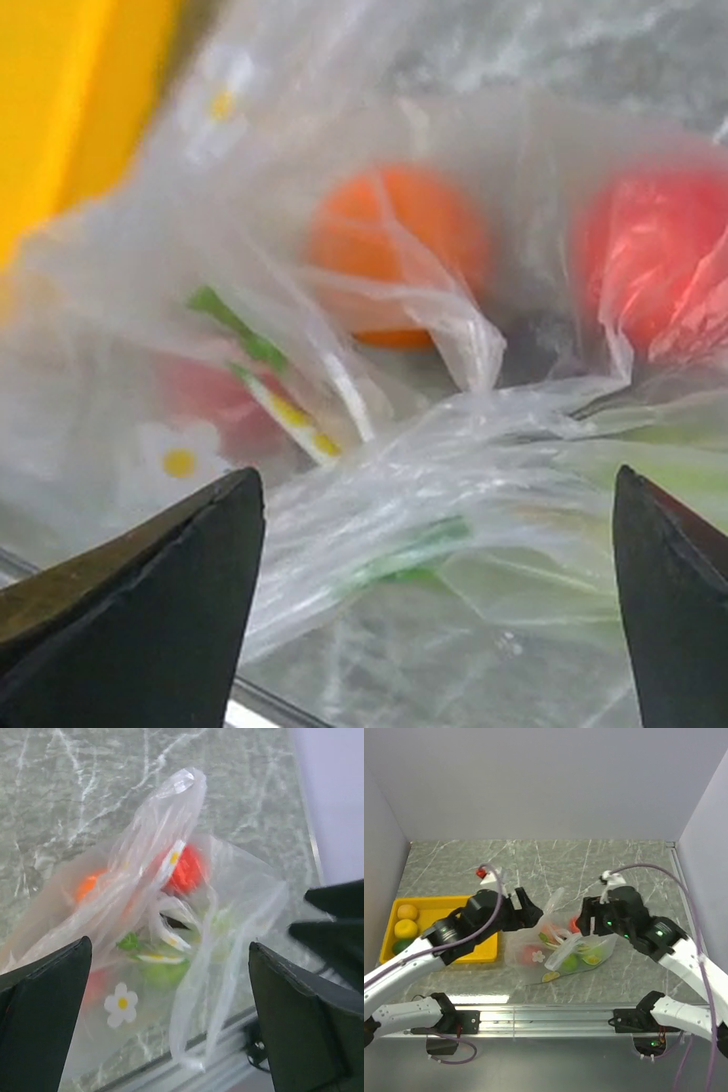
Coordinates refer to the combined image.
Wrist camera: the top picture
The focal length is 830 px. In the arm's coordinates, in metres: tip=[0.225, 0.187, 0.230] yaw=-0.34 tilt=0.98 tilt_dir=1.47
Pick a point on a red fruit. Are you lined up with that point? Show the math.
Red fruit: pixel (678, 257)
Where the gripper would land if lowered straight down: (579, 469)
Offset right in the image ≈ 0.027 m
Offset up in the image ≈ 0.079 m
Image right, in the arm's axes = (cos(yaw), sin(yaw)) = (cos(-0.34), sin(-0.34)) = (0.943, -0.333)
Image up, in the arm's axes = (-sin(yaw), cos(yaw)) = (0.333, 0.943)
Move = offset right * image right + offset up * image up = 0.027 * (0.943, -0.333) + 0.079 * (0.333, 0.943) = (0.052, 0.066) m
Goal = tip + move = (0.225, 0.187) + (0.052, 0.066) = (0.277, 0.253) m
Distance to move = sqrt(0.052^2 + 0.066^2) = 0.084 m
Lined up (within 0.02 m)? 0.084 >= 0.02, so no
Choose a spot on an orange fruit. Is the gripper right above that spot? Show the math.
Orange fruit: pixel (394, 247)
Where the gripper would land if lowered straight down: (579, 469)
Offset right in the image ≈ -0.079 m
Offset up in the image ≈ 0.085 m
Image right, in the arm's axes = (cos(yaw), sin(yaw)) = (cos(-0.34), sin(-0.34)) = (0.943, -0.333)
Image up, in the arm's axes = (-sin(yaw), cos(yaw)) = (0.333, 0.943)
Move = offset right * image right + offset up * image up = -0.079 * (0.943, -0.333) + 0.085 * (0.333, 0.943) = (-0.046, 0.106) m
Goal = tip + move = (0.225, 0.187) + (-0.046, 0.106) = (0.179, 0.293) m
Distance to move = sqrt((-0.046)^2 + 0.106^2) = 0.116 m
Lined up (within 0.02 m)? 0.116 >= 0.02, so no
